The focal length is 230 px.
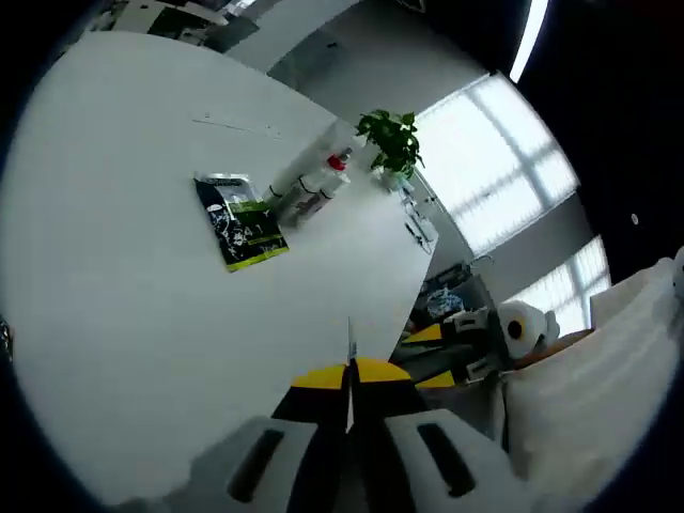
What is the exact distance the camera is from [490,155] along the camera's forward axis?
6.238ft

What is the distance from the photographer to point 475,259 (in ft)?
7.325

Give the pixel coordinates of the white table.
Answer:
(128, 289)

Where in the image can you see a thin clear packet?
(351, 340)

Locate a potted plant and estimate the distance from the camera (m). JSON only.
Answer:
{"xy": [390, 139], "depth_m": 0.920}

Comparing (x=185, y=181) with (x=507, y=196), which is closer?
(x=185, y=181)

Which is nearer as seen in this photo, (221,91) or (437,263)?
(221,91)

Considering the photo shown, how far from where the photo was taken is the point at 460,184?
84.21 inches

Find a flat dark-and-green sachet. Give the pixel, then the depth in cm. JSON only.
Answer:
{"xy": [241, 219], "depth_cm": 28.5}

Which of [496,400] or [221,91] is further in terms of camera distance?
[221,91]

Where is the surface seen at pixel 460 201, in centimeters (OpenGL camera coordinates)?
(124.4, 60.6, -218.6)

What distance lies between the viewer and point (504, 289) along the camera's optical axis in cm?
212.7

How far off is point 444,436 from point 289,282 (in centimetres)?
28.4

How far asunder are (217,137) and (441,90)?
2.654m

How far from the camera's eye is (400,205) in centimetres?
118.7

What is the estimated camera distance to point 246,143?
390 mm

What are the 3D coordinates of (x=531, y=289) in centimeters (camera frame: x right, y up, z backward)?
(218.2, -37.8, -196.2)

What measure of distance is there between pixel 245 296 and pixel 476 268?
255.0 cm

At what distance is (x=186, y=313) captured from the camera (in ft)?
0.572

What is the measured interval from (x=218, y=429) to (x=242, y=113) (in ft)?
1.996

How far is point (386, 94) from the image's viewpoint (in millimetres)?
2134

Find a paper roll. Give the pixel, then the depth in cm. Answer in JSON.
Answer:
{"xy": [524, 326], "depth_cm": 18.2}

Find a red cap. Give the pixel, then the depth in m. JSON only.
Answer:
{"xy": [339, 162], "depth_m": 0.332}
